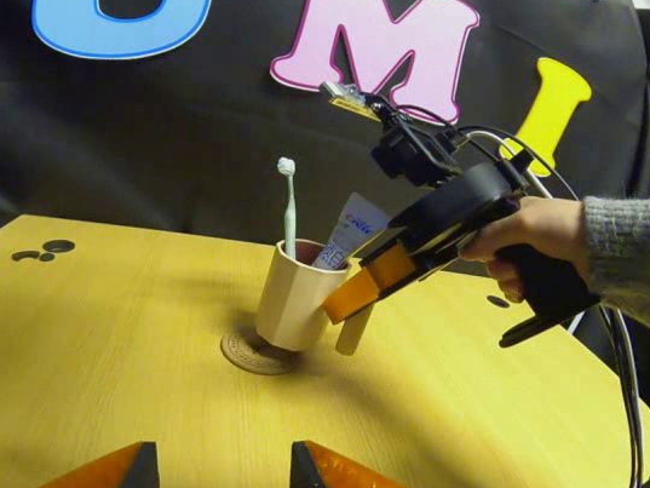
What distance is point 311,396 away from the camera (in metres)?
0.361

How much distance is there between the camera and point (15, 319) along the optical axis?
1.044 feet

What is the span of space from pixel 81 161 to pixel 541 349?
0.917 m

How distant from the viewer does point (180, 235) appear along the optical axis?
27.02 inches

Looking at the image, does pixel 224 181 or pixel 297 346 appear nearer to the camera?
pixel 297 346

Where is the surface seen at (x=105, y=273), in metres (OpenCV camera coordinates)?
(-0.305, 0.043, 0.479)

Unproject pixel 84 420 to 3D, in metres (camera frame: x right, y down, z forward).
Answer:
(-0.187, 0.162, 0.236)

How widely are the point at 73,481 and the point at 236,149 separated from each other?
0.609 m

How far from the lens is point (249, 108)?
1.913ft

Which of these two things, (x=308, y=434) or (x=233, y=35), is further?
(x=233, y=35)

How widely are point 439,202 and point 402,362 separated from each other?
0.926 ft

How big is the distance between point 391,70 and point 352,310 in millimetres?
482

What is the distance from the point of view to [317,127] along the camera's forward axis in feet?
2.067

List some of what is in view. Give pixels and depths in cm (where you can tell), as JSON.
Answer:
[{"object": "yellow wooden table", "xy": [1, 377], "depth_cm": 23.7}, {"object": "white toothpaste tube", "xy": [352, 229], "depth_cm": 37.1}, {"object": "pale green toothbrush", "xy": [287, 195]}, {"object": "round brown coaster", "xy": [249, 352], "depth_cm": 39.8}, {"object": "beige cup", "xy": [295, 297], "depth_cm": 37.1}]

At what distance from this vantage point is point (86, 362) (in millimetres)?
302

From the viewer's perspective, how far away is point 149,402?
28.4cm

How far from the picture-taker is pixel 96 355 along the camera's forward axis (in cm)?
31.7

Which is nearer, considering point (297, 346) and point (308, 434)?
point (308, 434)
